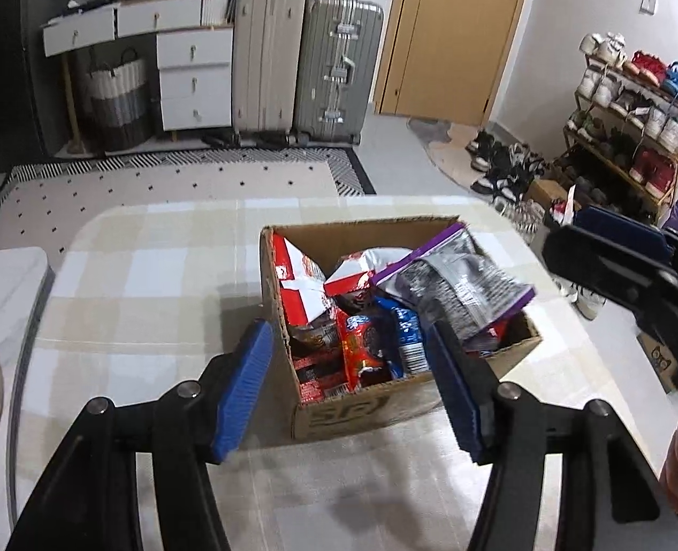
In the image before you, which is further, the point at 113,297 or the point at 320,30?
the point at 320,30

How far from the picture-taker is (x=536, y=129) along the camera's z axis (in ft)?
6.882

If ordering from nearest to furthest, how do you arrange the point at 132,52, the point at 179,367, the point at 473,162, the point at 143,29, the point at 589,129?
the point at 179,367, the point at 143,29, the point at 132,52, the point at 589,129, the point at 473,162

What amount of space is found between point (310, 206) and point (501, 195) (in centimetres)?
152.8

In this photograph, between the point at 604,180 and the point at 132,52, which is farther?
the point at 604,180

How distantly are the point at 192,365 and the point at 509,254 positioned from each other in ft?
1.478

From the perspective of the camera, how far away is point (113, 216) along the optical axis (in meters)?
0.410

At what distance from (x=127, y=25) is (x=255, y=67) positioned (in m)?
0.670

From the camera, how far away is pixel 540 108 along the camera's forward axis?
2013mm

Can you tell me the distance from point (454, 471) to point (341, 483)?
0.099 metres

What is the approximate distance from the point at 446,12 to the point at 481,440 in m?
2.669

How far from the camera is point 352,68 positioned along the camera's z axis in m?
1.375

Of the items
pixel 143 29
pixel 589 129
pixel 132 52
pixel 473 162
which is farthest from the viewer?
pixel 473 162

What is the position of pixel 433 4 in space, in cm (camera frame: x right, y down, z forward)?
(66.2, -191.1, 167.7)

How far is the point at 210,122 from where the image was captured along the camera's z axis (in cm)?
140.8

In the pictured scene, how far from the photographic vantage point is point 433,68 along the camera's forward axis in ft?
6.868

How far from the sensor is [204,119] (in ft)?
4.564

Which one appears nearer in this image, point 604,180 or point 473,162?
point 604,180

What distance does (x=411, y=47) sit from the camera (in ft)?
6.340

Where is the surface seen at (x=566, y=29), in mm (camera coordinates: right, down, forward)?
(1723, -1804, 1495)

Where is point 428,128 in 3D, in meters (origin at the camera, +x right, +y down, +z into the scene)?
(0.664, -1.077, 2.202)

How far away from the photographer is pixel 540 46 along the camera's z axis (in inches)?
71.84

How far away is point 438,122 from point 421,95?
10.22 inches
